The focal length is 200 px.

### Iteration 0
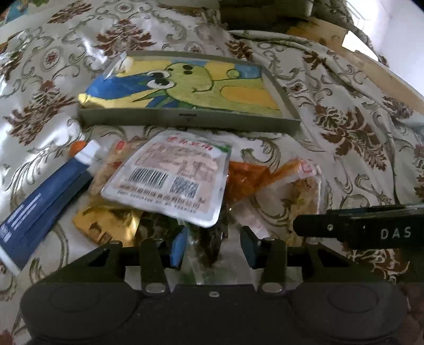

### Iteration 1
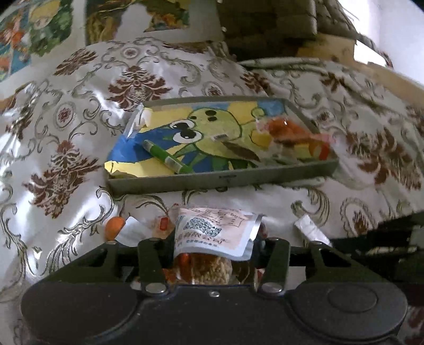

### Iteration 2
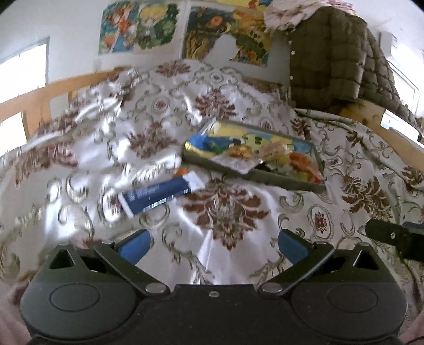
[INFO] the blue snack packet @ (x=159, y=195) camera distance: 13 inches
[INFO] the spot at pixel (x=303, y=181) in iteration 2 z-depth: 17 inches
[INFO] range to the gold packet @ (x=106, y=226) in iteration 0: 6 inches
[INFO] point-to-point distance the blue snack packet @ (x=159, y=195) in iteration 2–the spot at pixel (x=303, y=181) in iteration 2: 12 inches
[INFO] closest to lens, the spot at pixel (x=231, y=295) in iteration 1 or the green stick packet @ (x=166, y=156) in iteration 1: The spot at pixel (x=231, y=295) in iteration 1
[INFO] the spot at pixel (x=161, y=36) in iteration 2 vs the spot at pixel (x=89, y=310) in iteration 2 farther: The spot at pixel (x=161, y=36) in iteration 2
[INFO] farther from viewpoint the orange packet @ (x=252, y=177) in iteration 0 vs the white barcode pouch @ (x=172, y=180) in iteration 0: The orange packet
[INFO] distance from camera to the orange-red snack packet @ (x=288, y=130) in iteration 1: 11 inches
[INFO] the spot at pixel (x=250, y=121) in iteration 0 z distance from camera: 11 inches
